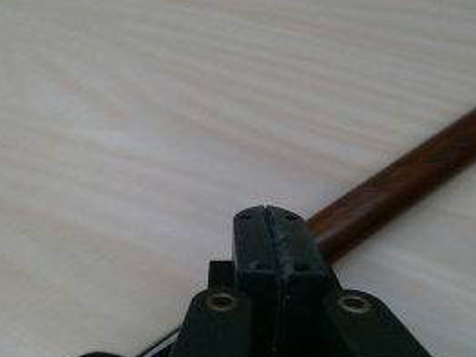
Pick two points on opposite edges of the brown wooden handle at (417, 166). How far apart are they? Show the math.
Physical size ≈ 1.6 cm
Endpoints: (408, 153), (433, 188)
Apparent size = √((433 − 408)² + (188 − 153)²) = 43 px
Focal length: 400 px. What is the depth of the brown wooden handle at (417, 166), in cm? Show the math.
Depth = focal length × physical size / apparent size = 400 × 1.6 / 43 = 14.9 cm
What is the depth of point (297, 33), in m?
0.19
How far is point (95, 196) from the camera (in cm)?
16.0
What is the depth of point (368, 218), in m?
0.14
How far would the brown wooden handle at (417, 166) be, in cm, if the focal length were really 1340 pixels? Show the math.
Depth = focal length × physical size / apparent size = 1340 × 1.6 / 43 = 49.9 cm
